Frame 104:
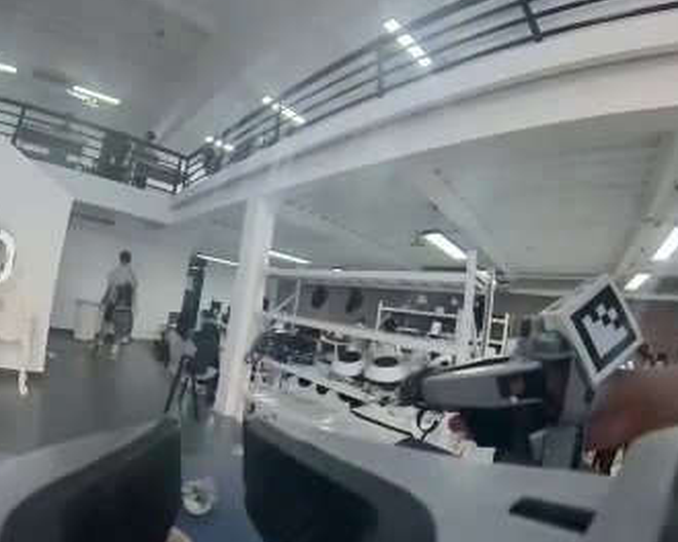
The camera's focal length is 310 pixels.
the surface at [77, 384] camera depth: 2.37 metres
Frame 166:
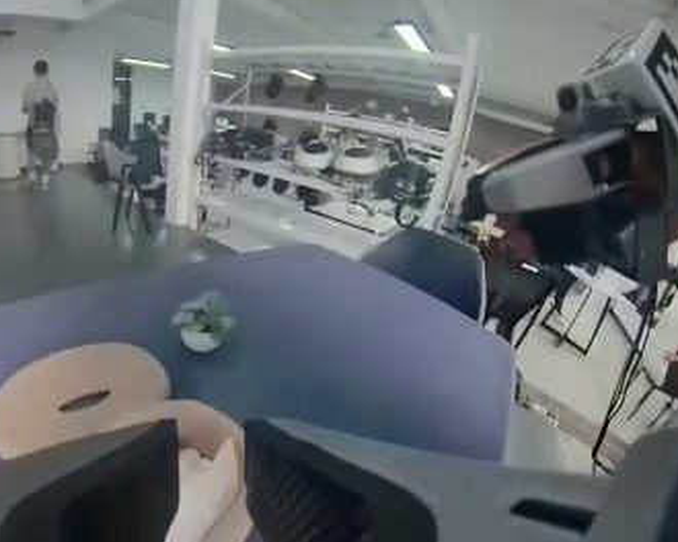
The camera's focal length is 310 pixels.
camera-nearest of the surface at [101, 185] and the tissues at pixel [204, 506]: The tissues at pixel [204, 506]
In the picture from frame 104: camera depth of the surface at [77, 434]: 1.59 metres
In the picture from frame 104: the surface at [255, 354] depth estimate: 2.96 metres
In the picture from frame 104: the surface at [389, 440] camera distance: 2.52 metres
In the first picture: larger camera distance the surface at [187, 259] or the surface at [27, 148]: The surface at [187, 259]
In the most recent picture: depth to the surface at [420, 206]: 1.87 metres
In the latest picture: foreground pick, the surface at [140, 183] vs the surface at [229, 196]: The surface at [140, 183]
